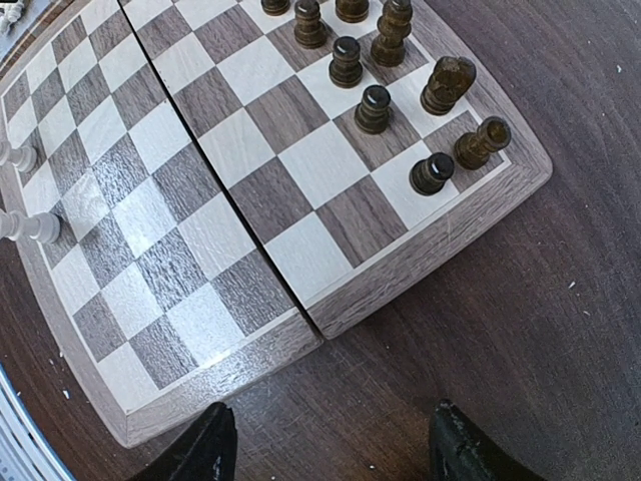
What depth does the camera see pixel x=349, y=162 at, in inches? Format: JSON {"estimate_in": 5.9}
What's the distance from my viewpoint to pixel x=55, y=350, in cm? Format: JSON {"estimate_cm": 17.9}
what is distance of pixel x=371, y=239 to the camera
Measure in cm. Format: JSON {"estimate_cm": 14.7}
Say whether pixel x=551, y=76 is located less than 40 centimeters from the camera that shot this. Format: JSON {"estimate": true}
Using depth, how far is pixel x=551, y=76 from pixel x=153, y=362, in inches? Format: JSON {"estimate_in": 11.4}
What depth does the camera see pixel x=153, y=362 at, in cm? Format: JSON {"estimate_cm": 15.0}
